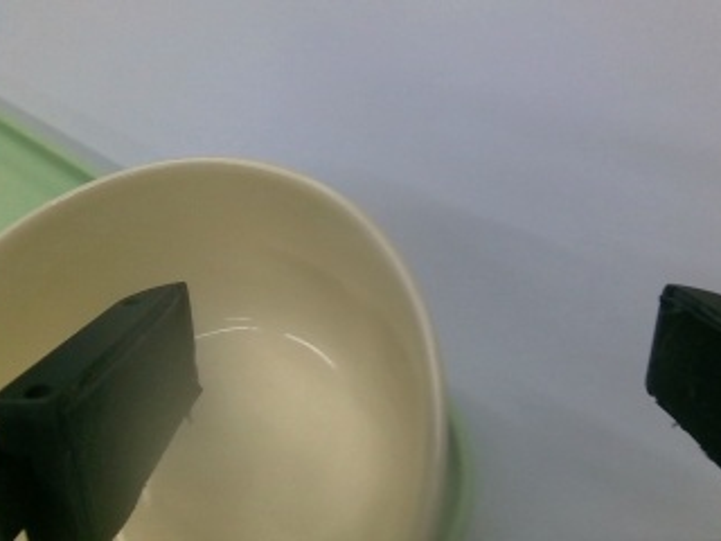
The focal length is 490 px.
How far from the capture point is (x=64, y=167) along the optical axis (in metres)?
0.217

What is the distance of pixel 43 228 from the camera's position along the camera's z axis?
120 mm

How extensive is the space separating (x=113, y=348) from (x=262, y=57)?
20.3 cm

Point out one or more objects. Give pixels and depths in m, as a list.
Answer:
- bare inner wall (271, 382): 0.152 m

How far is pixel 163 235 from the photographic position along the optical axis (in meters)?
0.130

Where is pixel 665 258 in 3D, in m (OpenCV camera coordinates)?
(0.095, -0.004, 0.148)

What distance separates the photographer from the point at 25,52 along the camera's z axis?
0.928 feet

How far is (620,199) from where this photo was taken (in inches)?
6.35

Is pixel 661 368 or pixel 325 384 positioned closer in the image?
pixel 661 368

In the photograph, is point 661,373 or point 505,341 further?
point 505,341

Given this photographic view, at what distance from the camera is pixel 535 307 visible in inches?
5.90

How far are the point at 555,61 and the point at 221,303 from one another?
6.32 inches

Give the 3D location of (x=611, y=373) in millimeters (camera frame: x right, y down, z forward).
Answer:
(71, 29, 136)

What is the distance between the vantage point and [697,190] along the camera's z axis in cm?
15.7

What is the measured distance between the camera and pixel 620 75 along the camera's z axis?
18.6 centimetres

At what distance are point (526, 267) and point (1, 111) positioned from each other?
26.7 cm

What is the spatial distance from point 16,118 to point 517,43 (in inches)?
9.65
